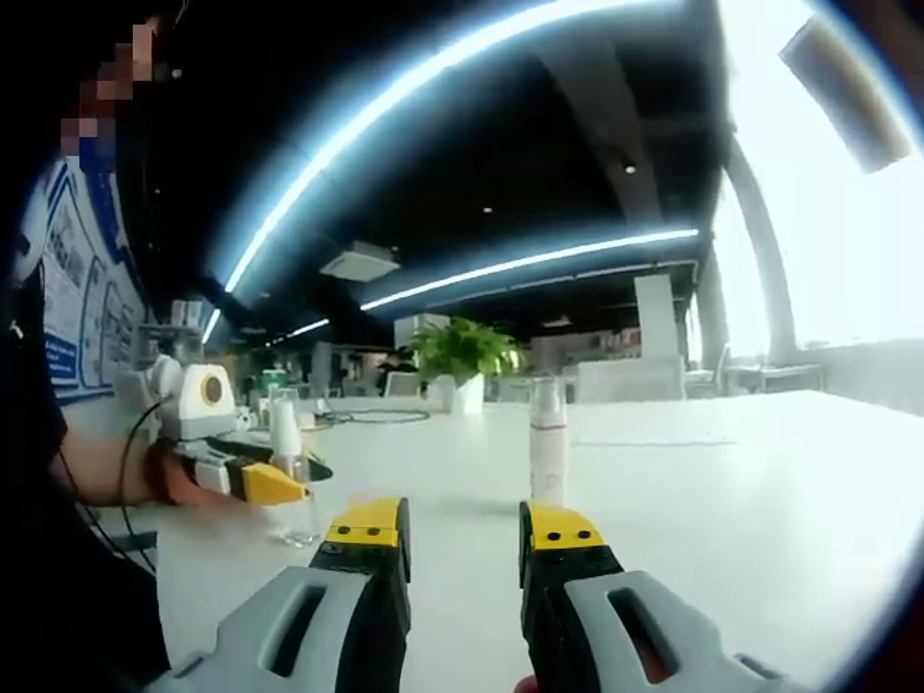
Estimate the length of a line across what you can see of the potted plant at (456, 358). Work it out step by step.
Real span ≈ 25.4 cm
Edge pixels: (419, 331), (482, 376)
Span in the image = sqrt((482 - 419)^2 + (376 - 331)^2) = 77 px
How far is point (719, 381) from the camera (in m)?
1.894
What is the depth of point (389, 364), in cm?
349.2
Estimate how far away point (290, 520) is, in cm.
20.6
